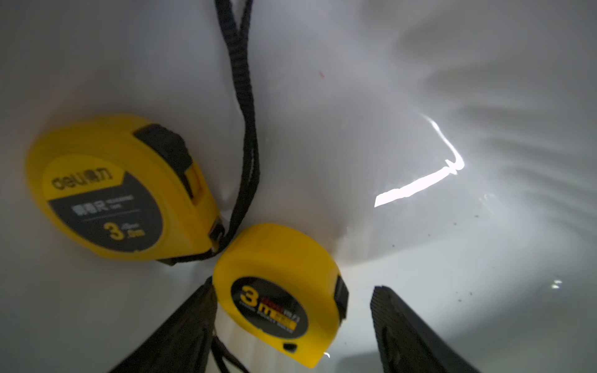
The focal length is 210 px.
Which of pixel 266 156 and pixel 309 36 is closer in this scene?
pixel 309 36

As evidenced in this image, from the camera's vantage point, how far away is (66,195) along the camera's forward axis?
7.3 cm

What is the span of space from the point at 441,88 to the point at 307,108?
4.5 cm

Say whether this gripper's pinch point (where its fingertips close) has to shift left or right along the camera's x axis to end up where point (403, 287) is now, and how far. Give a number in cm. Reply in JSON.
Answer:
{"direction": "right", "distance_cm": 5.8}

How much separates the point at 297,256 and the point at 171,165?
0.183ft

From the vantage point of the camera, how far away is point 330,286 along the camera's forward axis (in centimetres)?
8.2

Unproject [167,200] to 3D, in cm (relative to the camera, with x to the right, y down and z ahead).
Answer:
(-4.4, 0.6, 7.2)

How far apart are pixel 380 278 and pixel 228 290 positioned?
7.7 cm

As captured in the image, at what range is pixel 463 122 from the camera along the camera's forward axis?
0.072 metres

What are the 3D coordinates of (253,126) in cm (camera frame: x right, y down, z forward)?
(-1.6, -2.0, 8.1)

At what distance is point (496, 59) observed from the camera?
6.2 cm

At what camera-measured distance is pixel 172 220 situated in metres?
0.076

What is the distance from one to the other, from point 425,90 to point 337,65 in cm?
3.0

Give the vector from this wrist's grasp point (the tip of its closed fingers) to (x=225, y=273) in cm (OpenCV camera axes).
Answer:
(-2.8, -1.5, -1.0)

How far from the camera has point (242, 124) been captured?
8.4cm

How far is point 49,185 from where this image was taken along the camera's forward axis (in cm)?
7.1

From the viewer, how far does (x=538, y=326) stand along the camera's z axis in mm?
102

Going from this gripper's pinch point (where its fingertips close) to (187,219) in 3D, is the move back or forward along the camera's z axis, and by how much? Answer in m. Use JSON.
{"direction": "back", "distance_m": 0.018}

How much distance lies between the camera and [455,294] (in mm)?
111

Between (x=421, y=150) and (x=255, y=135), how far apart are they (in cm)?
6.5

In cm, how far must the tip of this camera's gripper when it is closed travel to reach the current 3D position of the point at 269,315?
1.3

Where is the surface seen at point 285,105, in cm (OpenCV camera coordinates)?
(-0.4, -2.7, 7.8)

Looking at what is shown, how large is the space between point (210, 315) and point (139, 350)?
0.092ft
